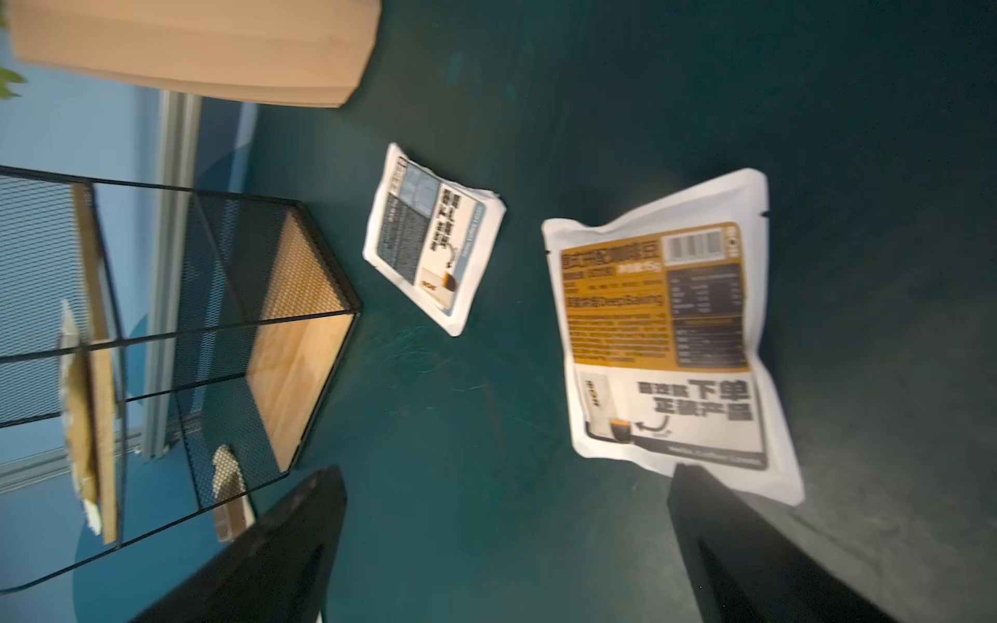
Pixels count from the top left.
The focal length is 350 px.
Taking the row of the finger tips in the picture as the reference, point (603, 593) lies below it.
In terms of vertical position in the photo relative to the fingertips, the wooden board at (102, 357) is further up.
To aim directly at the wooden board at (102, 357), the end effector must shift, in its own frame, down.
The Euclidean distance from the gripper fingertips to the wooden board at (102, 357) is 12.0 in.
